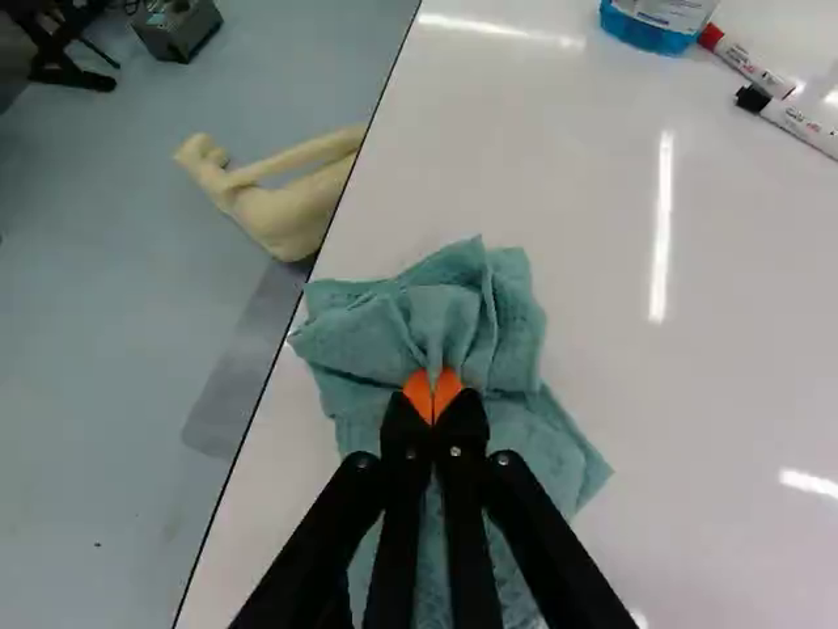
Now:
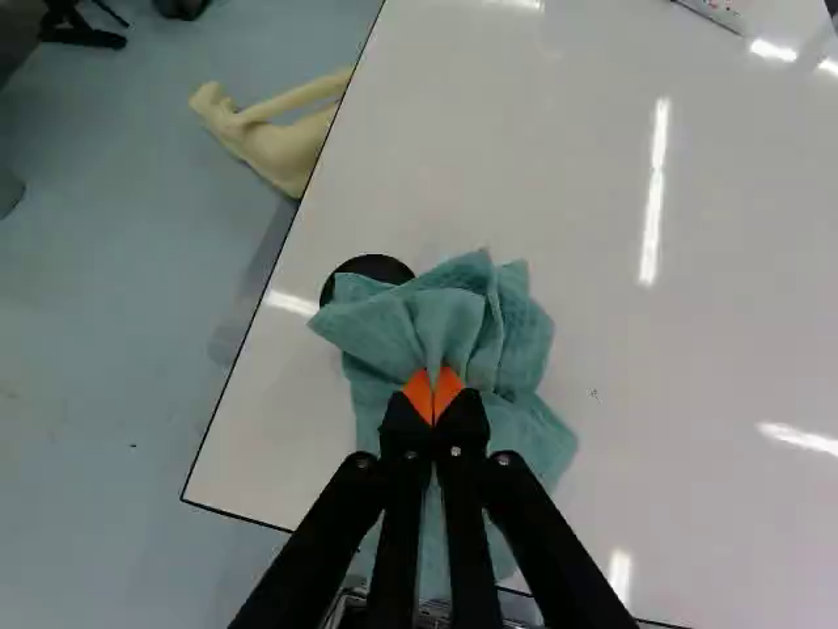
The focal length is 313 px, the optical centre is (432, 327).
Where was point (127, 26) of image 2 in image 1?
[118, 68]
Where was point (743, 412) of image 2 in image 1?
out of view
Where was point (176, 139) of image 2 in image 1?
[162, 192]
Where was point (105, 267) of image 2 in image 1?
[78, 335]
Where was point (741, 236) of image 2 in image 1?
out of view
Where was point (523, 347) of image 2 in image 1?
moved
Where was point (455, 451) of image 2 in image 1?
on the gripper
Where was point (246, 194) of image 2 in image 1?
[234, 254]
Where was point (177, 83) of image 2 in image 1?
[166, 131]
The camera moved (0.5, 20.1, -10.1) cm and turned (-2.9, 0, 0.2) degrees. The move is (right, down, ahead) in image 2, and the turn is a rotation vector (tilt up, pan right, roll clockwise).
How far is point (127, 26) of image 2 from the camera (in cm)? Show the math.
In image 1: (118, 68)
Lens distortion: too large to triangulate
Depth by eye ≈ 153.0 cm
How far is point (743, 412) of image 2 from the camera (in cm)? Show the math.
In image 1: out of view, so can't triangulate
Depth by eye ≈ 24.7 cm
